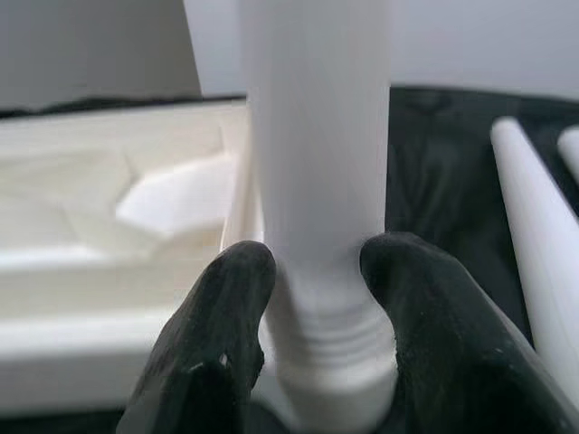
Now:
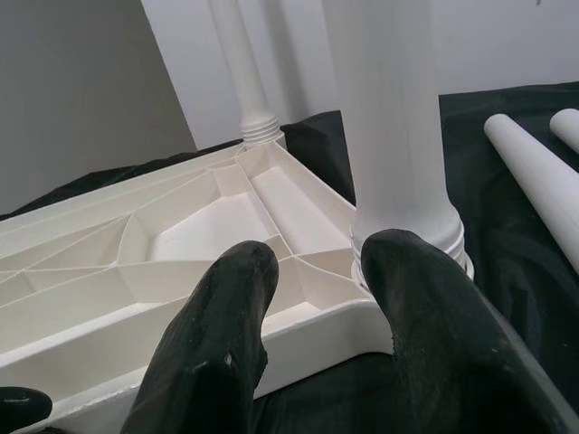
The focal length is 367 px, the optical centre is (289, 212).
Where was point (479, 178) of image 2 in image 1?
[463, 182]
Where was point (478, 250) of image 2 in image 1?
hidden
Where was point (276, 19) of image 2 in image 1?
out of view
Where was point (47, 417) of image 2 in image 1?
out of view
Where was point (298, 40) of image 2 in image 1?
out of view
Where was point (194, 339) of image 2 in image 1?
on the gripper
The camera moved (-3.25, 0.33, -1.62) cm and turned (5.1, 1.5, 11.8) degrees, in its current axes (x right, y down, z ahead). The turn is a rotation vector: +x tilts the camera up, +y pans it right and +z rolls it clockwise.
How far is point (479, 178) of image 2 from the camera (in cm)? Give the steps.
In image 1: (463, 182)
Lens distortion: small
Corrected for the turn = (463, 182) rotated by (-5.1, -1.5, -11.8) degrees = (444, 181)
Parallax in x = 444 - 479 = -35 px
Pixels from centre = 444 - 289 = 155 px
Depth = (focal length · move right - pixels from centre · move ahead) / parallax = (367 · (-3.25) - 155 · (-1.62)) / (-35) = (-1192.75 - (-251.1)) / (-35) = -941.65 / (-35) = 26.9 cm
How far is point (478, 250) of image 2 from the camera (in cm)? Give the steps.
In image 1: hidden, so can't triangulate
Estimated depth ≈ 19.0 cm
